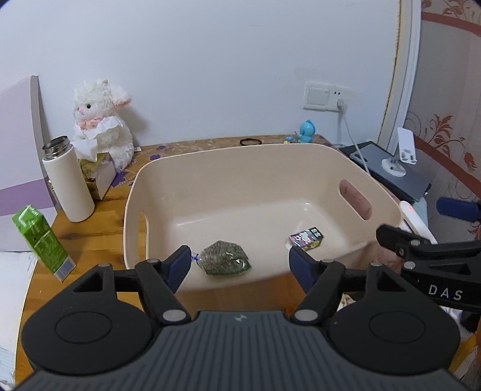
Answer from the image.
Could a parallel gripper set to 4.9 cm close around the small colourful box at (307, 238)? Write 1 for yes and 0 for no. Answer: 1
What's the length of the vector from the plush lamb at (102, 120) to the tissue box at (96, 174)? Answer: 13.3 cm
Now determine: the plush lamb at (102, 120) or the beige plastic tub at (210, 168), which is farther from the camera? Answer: the plush lamb
